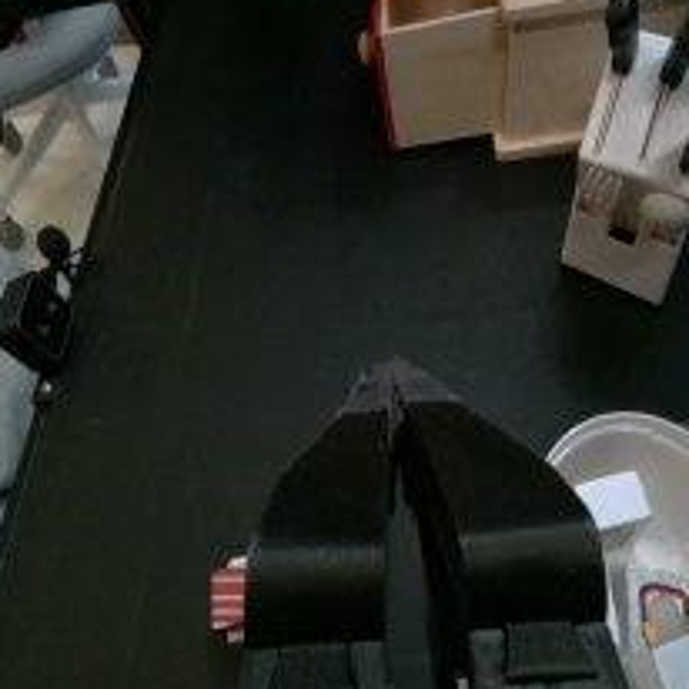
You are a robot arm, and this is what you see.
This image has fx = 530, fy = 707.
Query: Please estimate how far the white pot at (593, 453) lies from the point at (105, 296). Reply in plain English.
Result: About 411 mm.
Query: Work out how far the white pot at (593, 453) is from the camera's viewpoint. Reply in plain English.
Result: About 302 mm from the camera.
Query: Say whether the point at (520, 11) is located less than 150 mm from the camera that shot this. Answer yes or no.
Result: no
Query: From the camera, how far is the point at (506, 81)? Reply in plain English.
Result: Estimated at 412 mm.
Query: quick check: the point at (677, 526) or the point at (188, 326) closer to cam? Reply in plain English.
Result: The point at (677, 526) is closest.
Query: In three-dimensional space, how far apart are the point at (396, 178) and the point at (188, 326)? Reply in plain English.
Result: Around 204 mm, point to point.
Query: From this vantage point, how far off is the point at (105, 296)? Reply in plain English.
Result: Close to 481 mm.
